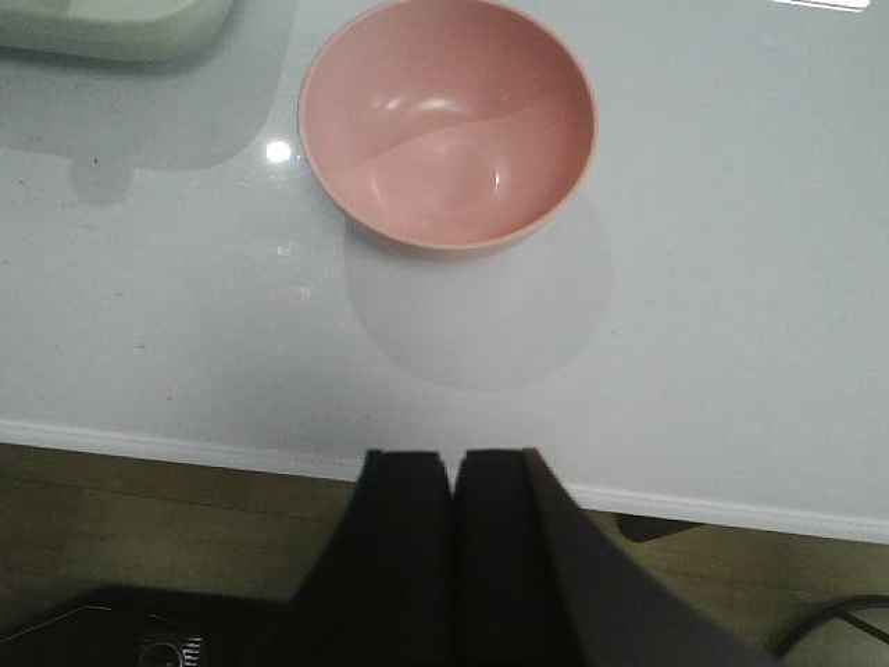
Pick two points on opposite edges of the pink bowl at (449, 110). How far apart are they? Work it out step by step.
True span ≈ 13.2 cm
Opposite edges: (300, 124), (595, 124)
Apparent span = 595 − 300 = 295 px
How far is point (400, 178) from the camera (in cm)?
34.6
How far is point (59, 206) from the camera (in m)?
0.345
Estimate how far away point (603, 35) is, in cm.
39.8
